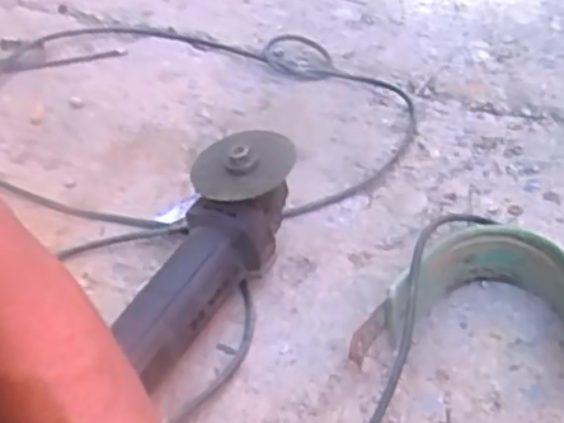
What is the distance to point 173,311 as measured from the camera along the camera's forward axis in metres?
0.58

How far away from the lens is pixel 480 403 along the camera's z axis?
56.1cm

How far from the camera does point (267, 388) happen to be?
588 millimetres

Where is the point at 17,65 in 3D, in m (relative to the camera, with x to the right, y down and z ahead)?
(-0.341, -0.189, 0.975)

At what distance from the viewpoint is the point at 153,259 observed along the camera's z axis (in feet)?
2.28

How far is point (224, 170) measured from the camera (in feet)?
2.07

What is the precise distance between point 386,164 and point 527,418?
1.048ft

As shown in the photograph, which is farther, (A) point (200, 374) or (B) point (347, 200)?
(B) point (347, 200)

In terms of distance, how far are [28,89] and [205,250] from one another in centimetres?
44.3

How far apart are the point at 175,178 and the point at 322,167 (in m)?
0.15

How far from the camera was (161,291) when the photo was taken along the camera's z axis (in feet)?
1.92

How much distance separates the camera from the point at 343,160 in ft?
2.58

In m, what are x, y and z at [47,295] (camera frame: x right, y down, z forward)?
(-0.107, 0.038, 0.343)

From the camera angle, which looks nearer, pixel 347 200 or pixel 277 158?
pixel 277 158

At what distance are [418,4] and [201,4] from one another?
31.7 cm

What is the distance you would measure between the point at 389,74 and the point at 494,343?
426 mm

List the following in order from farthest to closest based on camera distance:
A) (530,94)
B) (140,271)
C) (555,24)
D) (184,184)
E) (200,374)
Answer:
(555,24), (530,94), (184,184), (140,271), (200,374)

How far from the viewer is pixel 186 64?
3.142 feet

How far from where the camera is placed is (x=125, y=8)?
3.540 ft

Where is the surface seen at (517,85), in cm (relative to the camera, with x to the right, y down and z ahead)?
(28.6, -15.3, 88.1)

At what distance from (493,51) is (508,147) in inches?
7.99

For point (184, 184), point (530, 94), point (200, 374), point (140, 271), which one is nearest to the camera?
point (200, 374)

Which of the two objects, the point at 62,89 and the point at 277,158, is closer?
the point at 277,158
